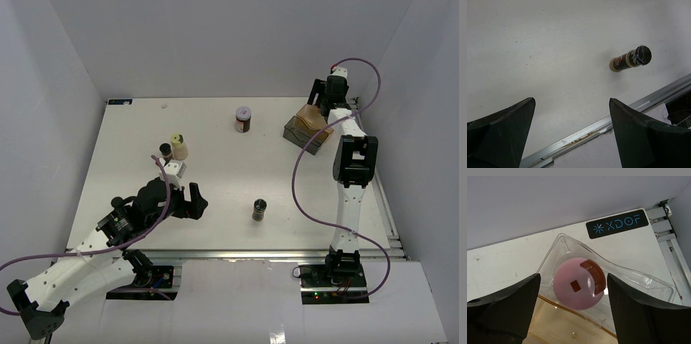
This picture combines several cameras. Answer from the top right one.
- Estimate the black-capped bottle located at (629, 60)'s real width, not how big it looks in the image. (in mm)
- 35 mm
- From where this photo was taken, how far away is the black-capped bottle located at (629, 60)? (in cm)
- 30.0 cm
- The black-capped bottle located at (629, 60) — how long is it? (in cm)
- 10.8 cm
